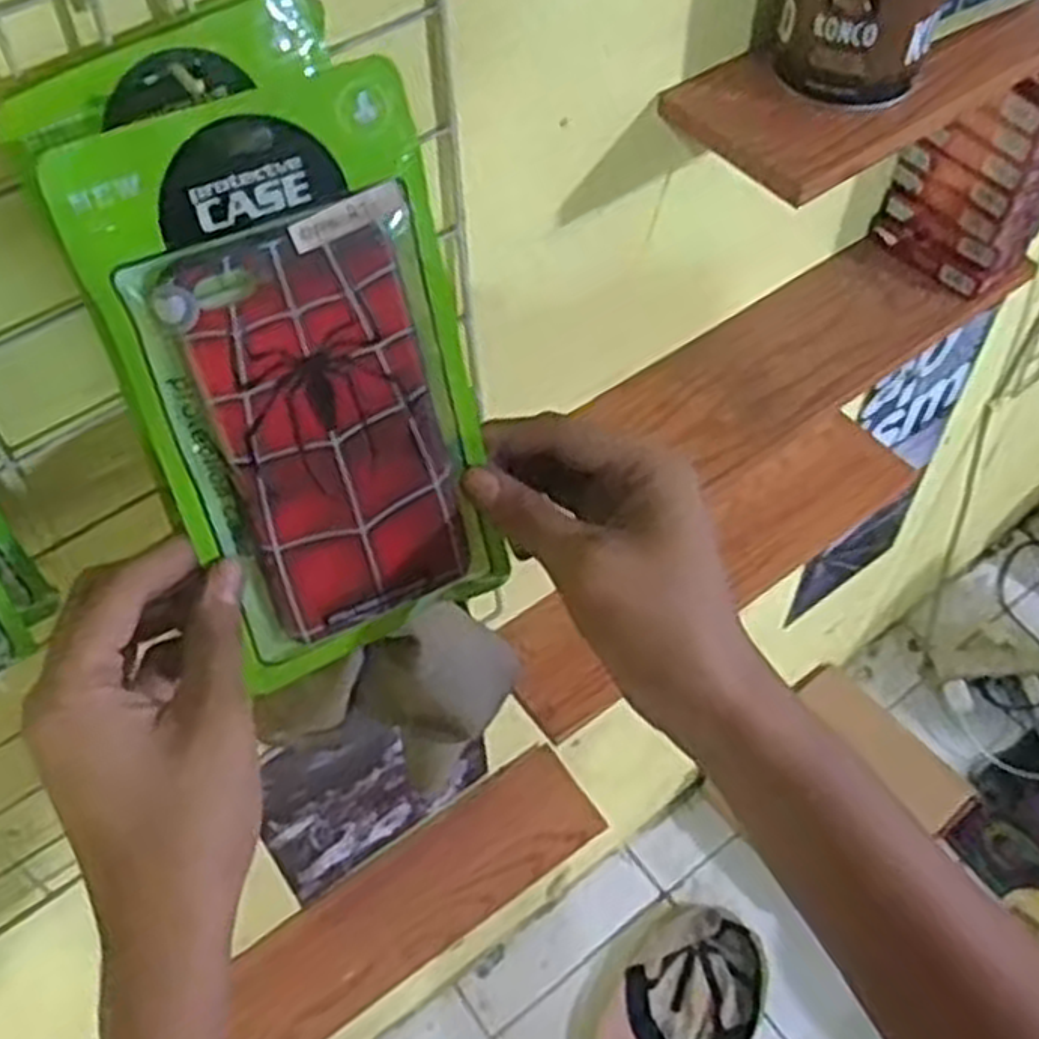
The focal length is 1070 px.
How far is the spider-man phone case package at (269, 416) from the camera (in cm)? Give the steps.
Opposite edges: (208, 101), (365, 646)
Actual size ≈ 19.4 cm
Apparent size = √((365 − 208)² + (646 − 101)²) = 567 px
Depth = focal length × actual size / apparent size = 1070 × 19.4 / 567 = 36.6 cm
